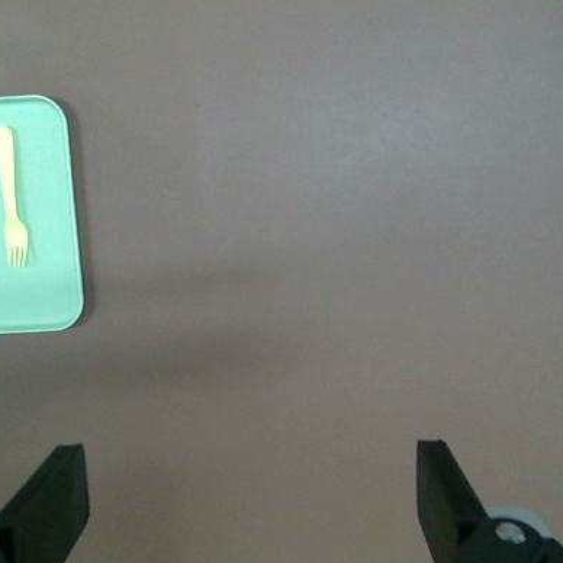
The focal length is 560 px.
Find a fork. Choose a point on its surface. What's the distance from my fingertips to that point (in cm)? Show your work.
Where the fingertips would meet: at (252, 450), depth ~ 16.4 cm
Fork: at (3, 142), depth ~ 62.2 cm
Ahead = object depth - fingertip depth = 62.2 - 16.4 = 45.8 cm
Right of the fingertips ~ -30.7 cm
Down from the fingertips ~ -17.5 cm
Straight-line distance = sqrt(ahead**2 + right**2 + down**2) = sqrt(45.8**2 + (-30.7)**2 + (-17.5)**2) = 57.8 cm
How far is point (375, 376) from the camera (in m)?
0.657
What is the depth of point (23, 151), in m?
0.625
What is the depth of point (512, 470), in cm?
66.9
